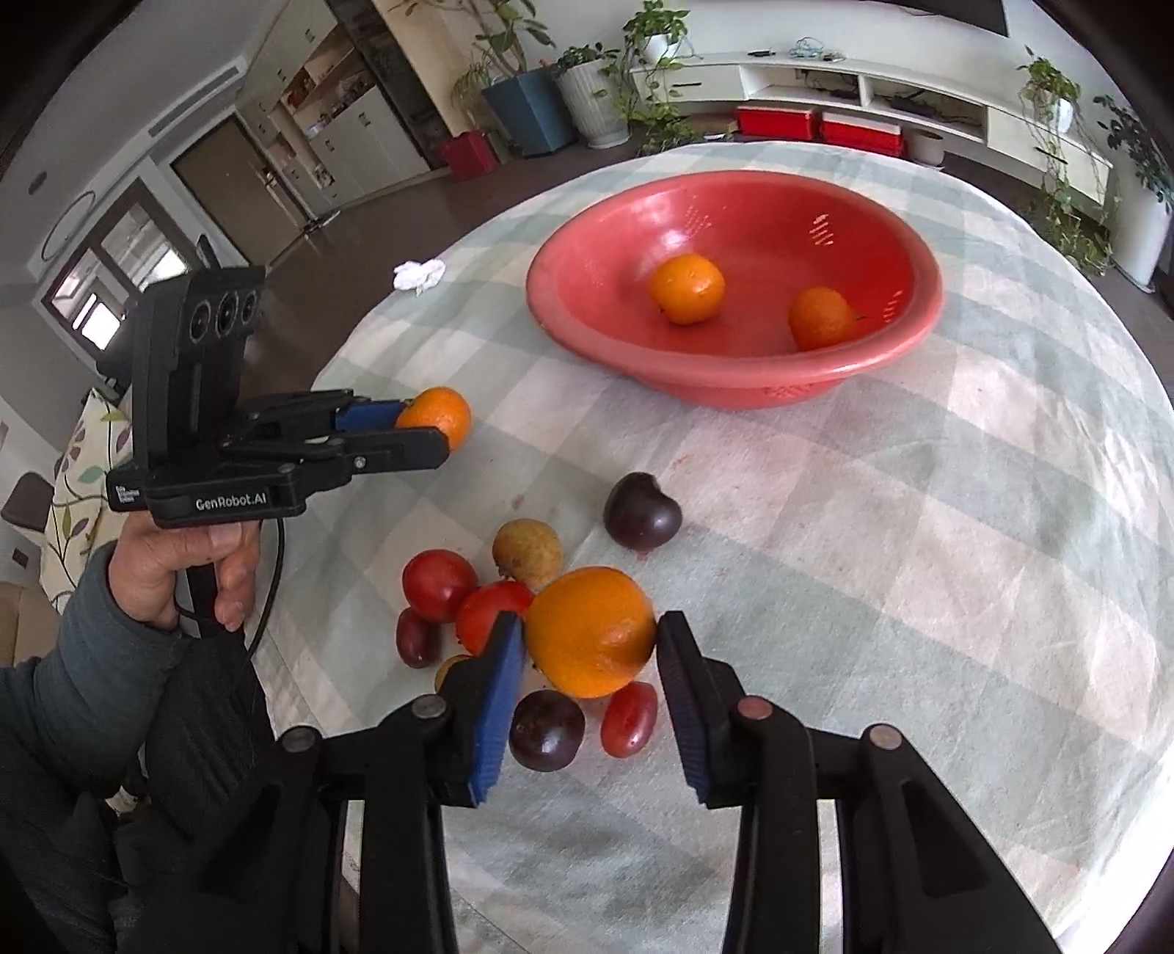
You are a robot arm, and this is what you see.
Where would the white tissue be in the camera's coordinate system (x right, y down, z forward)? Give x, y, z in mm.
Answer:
-151, -212, 349
